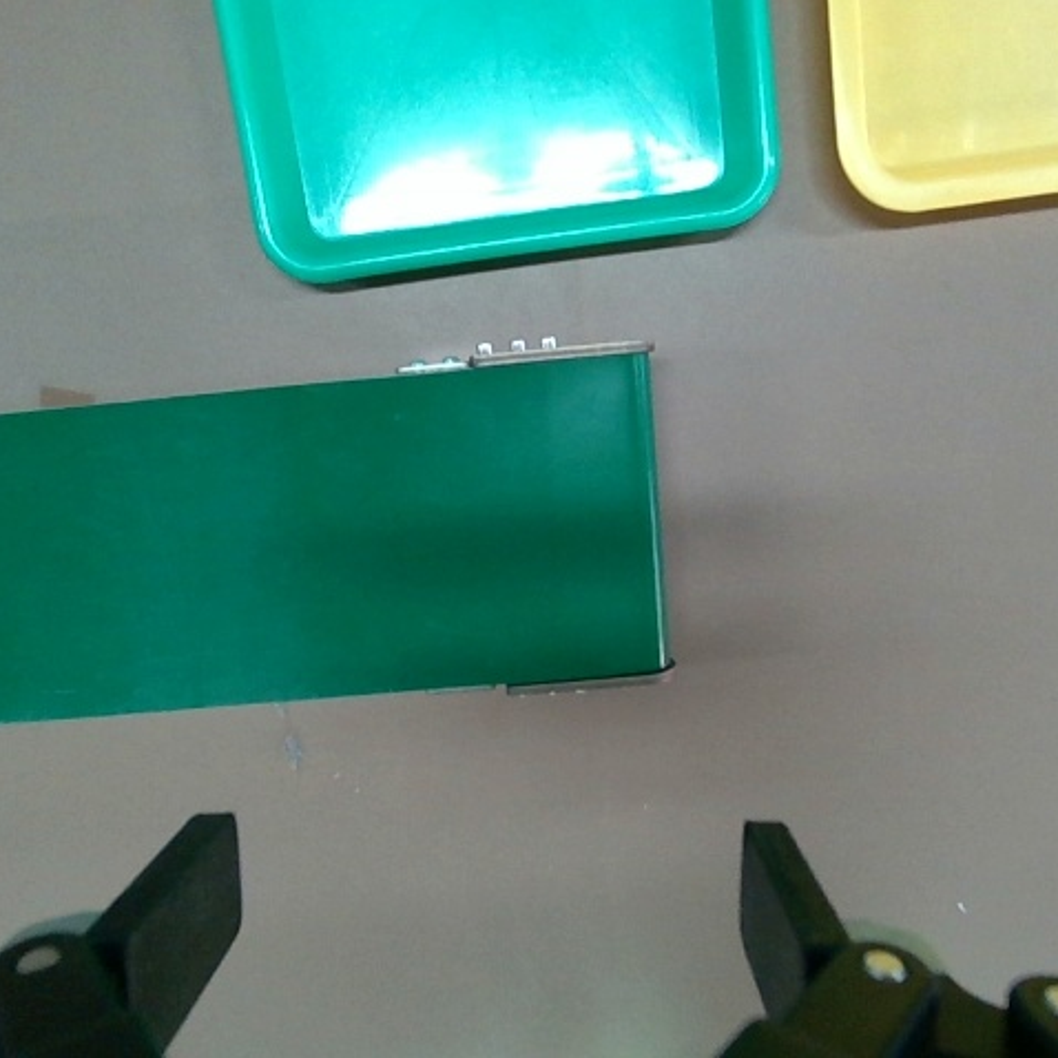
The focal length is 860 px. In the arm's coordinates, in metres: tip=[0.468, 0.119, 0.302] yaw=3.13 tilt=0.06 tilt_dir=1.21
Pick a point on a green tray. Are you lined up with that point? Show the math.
Green tray: pixel (423, 129)
Going straight down, the gripper lands at: (537, 569)
Error right in the image ≈ -0.054 m
Error up in the image ≈ 0.210 m
Image right, in the arm's axes = (cos(yaw), sin(yaw)) = (cos(3.13), sin(3.13)) = (-1.000, 0.012)
Image up, in the arm's axes = (-sin(yaw), cos(yaw)) = (-0.012, -1.000)
Move = error right * image right + error up * image up = -0.054 * (-1.000, 0.012) + 0.210 * (-0.012, -1.000) = (0.051, -0.211) m
New position = tip + move = (0.468, 0.119) + (0.051, -0.211) = (0.519, -0.092) m
Length of the move = sqrt(0.051^2 + (-0.211)^2) = 0.217 m
Lined up (within 0.02 m)? 0.217 >= 0.02, so no
